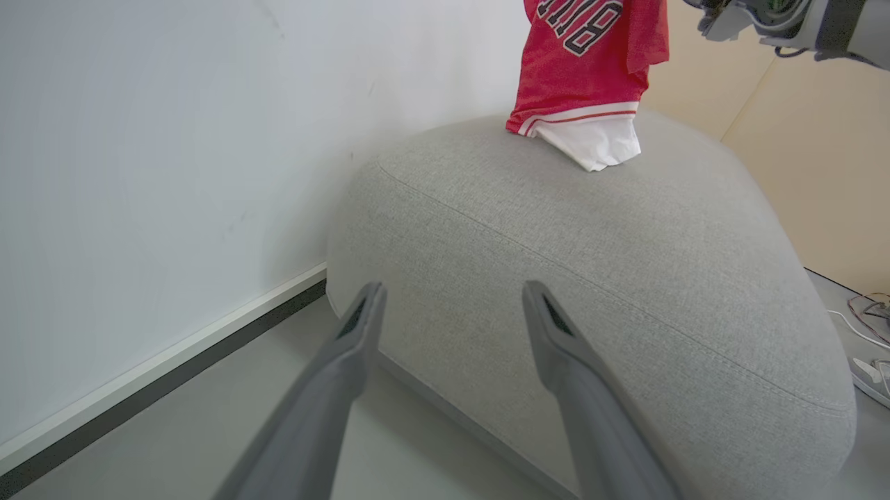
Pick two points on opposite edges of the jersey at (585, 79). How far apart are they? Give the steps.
Actual span ≈ 14.3 cm
Edge pixels: (520, 70), (647, 88)
Span in the image = √((647 − 520)² + (88 − 70)²) = 128 px
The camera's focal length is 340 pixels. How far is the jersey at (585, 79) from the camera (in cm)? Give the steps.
Distance = focal length × actual span / span in the image = 340 × 14.3 / 128 = 38.0 cm
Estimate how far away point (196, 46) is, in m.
0.290
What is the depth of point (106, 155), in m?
0.273
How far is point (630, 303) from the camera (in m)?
0.283
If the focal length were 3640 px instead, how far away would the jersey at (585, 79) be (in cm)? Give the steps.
Distance = focal length × actual span / span in the image = 3640 × 14.3 / 128 = 406.7 cm
